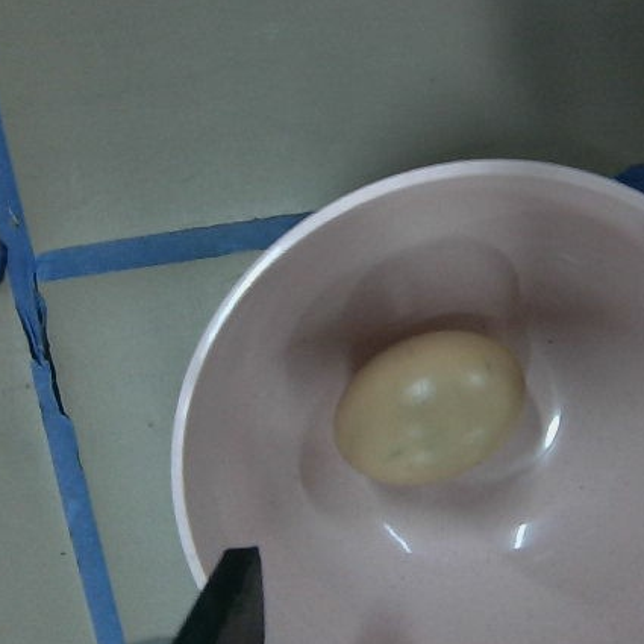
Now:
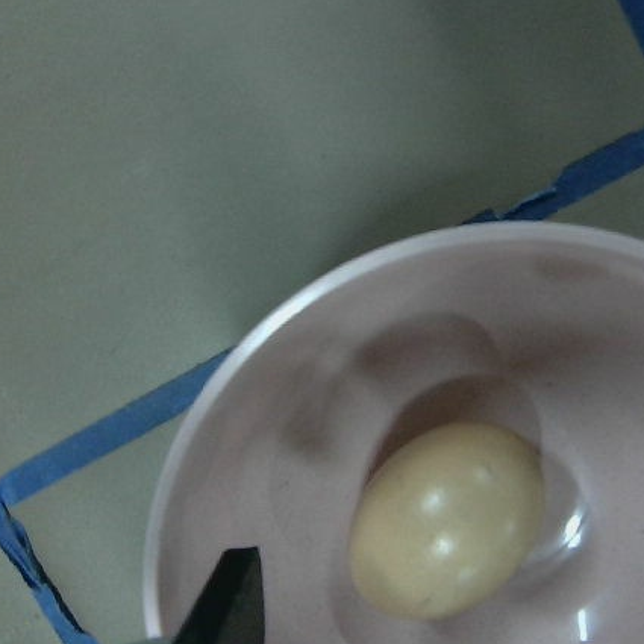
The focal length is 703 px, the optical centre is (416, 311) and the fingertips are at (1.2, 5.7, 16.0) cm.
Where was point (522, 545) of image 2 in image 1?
[482, 451]
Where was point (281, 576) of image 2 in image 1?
[273, 415]
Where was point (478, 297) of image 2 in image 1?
[523, 243]
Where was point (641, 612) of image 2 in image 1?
[572, 541]
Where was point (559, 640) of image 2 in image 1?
[494, 542]
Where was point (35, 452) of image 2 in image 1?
[81, 242]
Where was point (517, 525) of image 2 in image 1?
[486, 433]
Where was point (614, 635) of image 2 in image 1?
[543, 552]
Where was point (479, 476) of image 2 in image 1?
[471, 380]
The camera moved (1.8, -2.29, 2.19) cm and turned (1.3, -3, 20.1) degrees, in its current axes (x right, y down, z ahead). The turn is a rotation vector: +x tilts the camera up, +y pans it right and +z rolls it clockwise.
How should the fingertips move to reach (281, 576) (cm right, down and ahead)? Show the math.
In image 1: (273, 415)
Lens distortion: small
Without the rotation = (273, 415) rotated by (-1.3, 3, -20.1) degrees = (357, 467)
Parallax in y = 467 - 576 = -109 px
Pixels from centre = 467 - 311 = 156 px
Depth = (focal length * move down - pixels from centre * move ahead) / parallax = (703 * (-2.29) - 156 * 2.19) / (-109) = (-1609.87 - 341.64) / (-109) = -1951.51 / (-109) = 17.9 cm
Right of the camera = (x - centre x) * depth / focal length = (281 - 416) * 17.9 / 703 = -3.4 cm
Down from the camera = (y - centre y) * depth / focal length = (576 - 311) * 17.9 / 703 = 6.7 cm
Offset = (right, down, depth) - fingertips = (-3.4, 6.7, 17.9) - (1.2, 5.7, 16.0) = (-4.6, 1.0, 1.9) cm
Would the fingertips close on that exact spot? no
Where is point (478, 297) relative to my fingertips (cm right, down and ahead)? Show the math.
In image 1: (523, 243)
Lens distortion: small
Without the rotation = (523, 243) rotated by (-1.3, 3, -20.1) degrees = (533, 219)
Parallax in y = 219 - 297 = -78 px
Pixels from centre = 219 - 311 = -92 px
Depth = (focal length * move down - pixels from centre * move ahead) / parallax = (703 * (-2.29) - (-92) * 2.19) / (-78) = (-1609.87 - (-201.48)) / (-78) = -1408.39 / (-78) = 18.1 cm
Right of the camera = (x - centre x) * depth / focal length = (478 - 416) * 18.1 / 703 = 1.6 cm
Down from the camera = (y - centre y) * depth / focal length = (297 - 311) * 18.1 / 703 = -0.4 cm
Offset = (right, down, depth) - fingertips = (1.6, -0.4, 18.1) - (1.2, 5.7, 16.0) = (0.4, -6.1, 2.1) cm
Would the fingertips close on that exact spot? no
